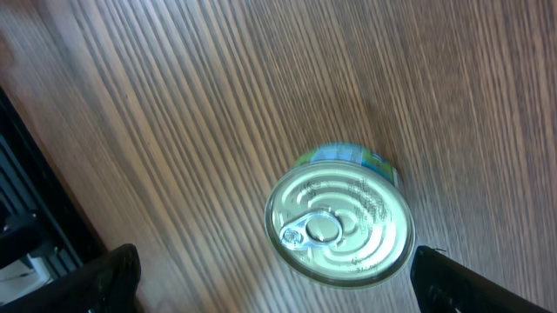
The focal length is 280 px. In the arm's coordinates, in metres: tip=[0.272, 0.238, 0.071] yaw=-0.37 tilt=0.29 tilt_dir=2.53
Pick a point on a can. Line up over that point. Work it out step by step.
Can: pixel (339, 222)
Where the gripper would land: (303, 192)
Error right in the picture ~ 0.018 m
Error up in the picture ~ -0.013 m
Picture right, in the arm's axes = (cos(yaw), sin(yaw)) = (cos(-0.37), sin(-0.37)) = (0.932, -0.362)
Picture up, in the arm's axes = (-sin(yaw), cos(yaw)) = (0.362, 0.932)
Move = error right * picture right + error up * picture up = 0.018 * (0.932, -0.362) + (-0.013) * (0.362, 0.932) = (0.012, -0.019) m
Target = tip + move = (0.272, 0.238) + (0.012, -0.019) = (0.284, 0.219) m
Distance to move = sqrt(0.012**2 + (-0.019)**2) = 0.022 m
Lined up already (within 0.02 m)? 0.022 >= 0.02, so no
